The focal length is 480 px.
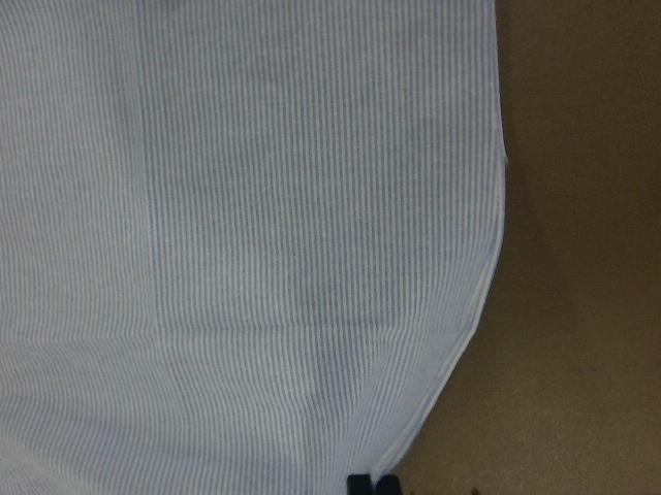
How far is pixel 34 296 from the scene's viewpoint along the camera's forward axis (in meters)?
0.232

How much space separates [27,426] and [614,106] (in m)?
0.304

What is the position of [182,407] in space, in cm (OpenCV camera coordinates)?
(-7.0, 7.6, 22.5)

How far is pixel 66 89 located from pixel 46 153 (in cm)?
3.1

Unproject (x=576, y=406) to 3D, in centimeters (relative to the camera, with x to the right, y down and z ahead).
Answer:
(10.6, 7.0, 20.6)

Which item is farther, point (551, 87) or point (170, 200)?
point (170, 200)

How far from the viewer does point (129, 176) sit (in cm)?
21.7

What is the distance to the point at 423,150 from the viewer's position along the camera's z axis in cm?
19.8

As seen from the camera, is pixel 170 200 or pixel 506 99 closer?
pixel 506 99

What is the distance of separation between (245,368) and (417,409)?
78 millimetres

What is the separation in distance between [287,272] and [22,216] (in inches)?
5.18

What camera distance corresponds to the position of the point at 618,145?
7.47 inches

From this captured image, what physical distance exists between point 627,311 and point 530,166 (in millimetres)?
73

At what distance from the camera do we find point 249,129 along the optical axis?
0.679ft

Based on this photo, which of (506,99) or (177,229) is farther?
(177,229)

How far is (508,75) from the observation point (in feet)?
0.630

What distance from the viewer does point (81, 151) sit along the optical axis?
0.220m

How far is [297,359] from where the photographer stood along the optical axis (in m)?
0.213

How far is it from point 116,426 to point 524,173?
0.725 ft

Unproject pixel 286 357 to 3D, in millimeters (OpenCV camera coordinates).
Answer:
(-20, 50, 213)

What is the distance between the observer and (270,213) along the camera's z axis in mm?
210
